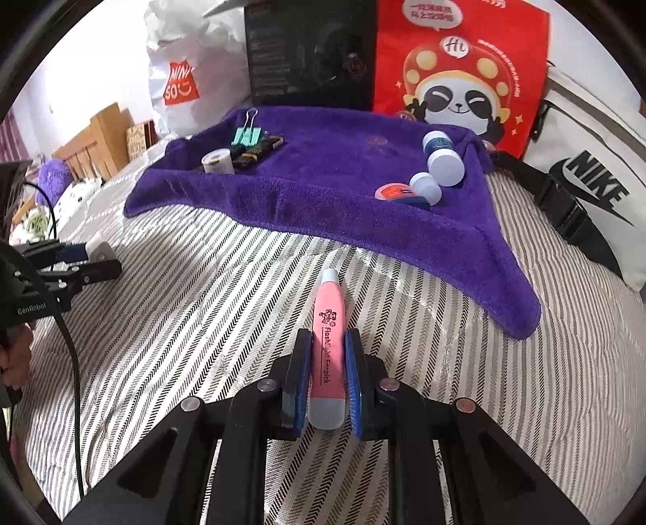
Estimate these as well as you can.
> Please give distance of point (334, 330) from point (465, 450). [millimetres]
83 millimetres.
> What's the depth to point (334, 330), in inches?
4.7 inches.
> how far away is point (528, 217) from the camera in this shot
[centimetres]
20.0 centimetres.
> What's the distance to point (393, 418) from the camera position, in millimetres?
66 millimetres.
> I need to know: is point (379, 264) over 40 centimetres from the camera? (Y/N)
N.
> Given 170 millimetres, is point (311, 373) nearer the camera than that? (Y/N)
Y.
